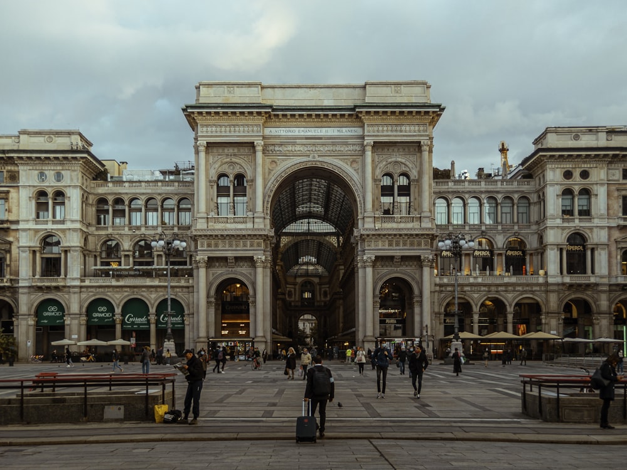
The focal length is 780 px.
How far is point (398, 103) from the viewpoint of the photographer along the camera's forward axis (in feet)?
261

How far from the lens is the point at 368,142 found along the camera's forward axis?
261ft

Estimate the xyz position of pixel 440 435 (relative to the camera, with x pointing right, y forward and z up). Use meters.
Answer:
(3.19, 19.63, -5.03)

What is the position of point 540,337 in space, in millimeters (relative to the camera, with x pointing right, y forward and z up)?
(21879, 75446, -9940)

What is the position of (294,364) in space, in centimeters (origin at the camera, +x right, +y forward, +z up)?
(-112, 4506, -749)

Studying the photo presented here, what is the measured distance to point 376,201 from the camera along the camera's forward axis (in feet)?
262

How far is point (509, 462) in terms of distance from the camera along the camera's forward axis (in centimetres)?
1619

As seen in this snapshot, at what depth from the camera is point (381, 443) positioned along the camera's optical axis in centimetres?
1863

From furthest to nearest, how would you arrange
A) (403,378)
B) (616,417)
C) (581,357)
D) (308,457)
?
1. (581,357)
2. (403,378)
3. (616,417)
4. (308,457)

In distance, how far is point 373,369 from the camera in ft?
188

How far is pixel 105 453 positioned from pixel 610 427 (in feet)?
43.0

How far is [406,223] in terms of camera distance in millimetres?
79816

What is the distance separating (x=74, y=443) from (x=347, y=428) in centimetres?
709

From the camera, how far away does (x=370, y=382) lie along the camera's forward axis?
136 feet

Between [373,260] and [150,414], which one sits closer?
[150,414]

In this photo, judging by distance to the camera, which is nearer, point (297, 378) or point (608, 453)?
point (608, 453)

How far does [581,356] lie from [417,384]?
41306mm

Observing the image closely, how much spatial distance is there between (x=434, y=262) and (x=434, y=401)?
51.4 m

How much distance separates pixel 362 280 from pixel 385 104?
18.0m

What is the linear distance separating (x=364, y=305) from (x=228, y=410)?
5366cm

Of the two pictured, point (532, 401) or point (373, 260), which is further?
point (373, 260)

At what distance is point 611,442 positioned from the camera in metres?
19.0

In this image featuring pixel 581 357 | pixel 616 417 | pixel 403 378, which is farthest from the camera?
pixel 581 357
